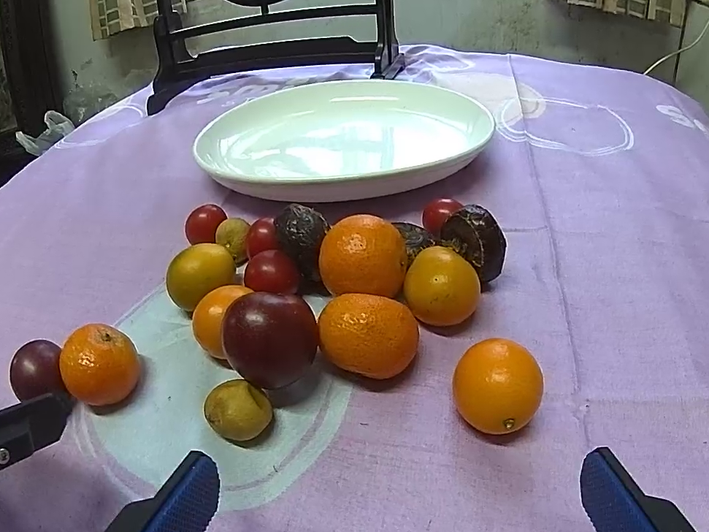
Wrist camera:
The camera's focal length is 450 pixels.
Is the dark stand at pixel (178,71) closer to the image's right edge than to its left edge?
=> no
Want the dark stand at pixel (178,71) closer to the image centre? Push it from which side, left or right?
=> left
